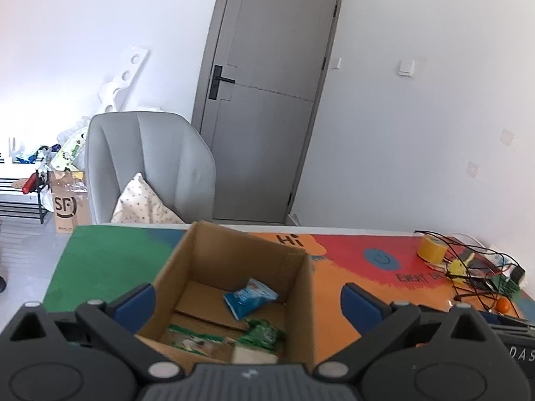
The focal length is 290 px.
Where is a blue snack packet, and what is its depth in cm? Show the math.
Pixel: (250, 297)
Endpoints: (228, 308), (268, 286)
Span in pixels = √((268 − 228)² + (308 − 286)²) = 46 px
Real span ≈ 6.2 cm
Distance = focal length × real span / span in pixels = 290 × 6.2 / 46 = 39.1 cm
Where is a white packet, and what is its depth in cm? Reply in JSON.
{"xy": [254, 354], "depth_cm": 27.9}
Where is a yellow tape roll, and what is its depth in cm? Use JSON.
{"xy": [431, 248], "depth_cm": 63.5}
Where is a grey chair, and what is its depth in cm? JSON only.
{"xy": [147, 168], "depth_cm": 89.3}
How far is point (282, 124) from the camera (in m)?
2.025
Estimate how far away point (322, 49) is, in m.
1.818
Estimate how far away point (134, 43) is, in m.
1.480
